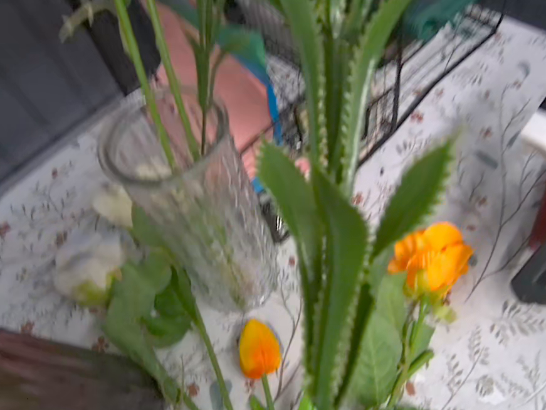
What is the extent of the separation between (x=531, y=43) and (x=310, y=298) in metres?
0.55

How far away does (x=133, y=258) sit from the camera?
41.9 centimetres

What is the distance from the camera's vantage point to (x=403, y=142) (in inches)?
18.04

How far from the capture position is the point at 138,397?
32.2 centimetres

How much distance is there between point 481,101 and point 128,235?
408 mm

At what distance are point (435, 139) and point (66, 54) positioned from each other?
43.5 centimetres

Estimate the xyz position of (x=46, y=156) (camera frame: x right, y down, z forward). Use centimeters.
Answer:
(-27.2, -5.6, 55.3)

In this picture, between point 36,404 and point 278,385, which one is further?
point 278,385

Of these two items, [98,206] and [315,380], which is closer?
[315,380]

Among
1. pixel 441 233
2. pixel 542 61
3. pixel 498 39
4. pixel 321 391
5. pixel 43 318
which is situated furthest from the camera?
pixel 498 39

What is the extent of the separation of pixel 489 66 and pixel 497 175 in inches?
6.10

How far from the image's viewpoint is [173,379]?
0.37m

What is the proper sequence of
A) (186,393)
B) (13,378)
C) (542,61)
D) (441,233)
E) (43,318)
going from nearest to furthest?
(13,378)
(441,233)
(186,393)
(43,318)
(542,61)

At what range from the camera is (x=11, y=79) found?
505 millimetres

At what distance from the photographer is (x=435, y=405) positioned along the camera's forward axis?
1.061 ft

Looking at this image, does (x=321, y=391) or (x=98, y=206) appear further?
(x=98, y=206)

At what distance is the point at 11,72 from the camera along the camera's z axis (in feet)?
1.65

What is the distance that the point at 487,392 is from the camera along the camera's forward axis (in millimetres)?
320

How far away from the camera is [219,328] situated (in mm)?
396

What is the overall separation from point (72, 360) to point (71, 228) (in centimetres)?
24.5

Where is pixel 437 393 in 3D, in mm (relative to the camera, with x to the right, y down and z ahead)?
(133, 142, 327)

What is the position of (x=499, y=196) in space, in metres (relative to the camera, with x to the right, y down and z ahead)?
(0.230, -0.008, 0.402)

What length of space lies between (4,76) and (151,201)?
0.35m
